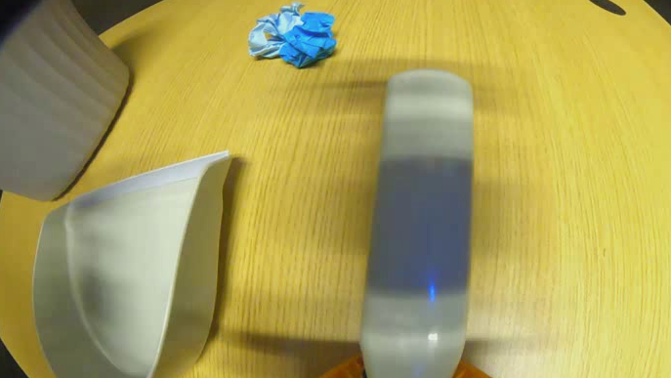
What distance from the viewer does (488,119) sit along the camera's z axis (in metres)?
0.161

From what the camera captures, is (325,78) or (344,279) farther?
(325,78)

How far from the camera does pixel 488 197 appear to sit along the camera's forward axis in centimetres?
14.2

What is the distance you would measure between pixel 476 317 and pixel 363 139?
12.2 centimetres

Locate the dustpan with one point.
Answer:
(126,280)

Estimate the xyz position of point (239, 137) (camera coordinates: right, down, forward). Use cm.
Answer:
(-6.4, -4.0, 19.9)

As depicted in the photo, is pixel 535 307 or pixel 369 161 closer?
pixel 535 307

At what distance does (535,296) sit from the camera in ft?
0.382

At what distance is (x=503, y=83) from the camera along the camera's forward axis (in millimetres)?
170

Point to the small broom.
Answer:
(421, 202)

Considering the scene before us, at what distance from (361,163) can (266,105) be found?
0.089m

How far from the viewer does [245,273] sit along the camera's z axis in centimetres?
15.9

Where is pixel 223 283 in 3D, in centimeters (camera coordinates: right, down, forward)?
(-6.5, 5.7, 16.0)

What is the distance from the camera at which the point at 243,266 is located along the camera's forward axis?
16.1cm

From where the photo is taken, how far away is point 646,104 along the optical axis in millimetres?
139

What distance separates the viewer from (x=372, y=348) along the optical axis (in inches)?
3.44

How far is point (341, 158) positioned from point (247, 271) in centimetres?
8.6

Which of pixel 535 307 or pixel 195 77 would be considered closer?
pixel 535 307

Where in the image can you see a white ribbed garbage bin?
[34,110]

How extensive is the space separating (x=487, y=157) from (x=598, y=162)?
72 millimetres
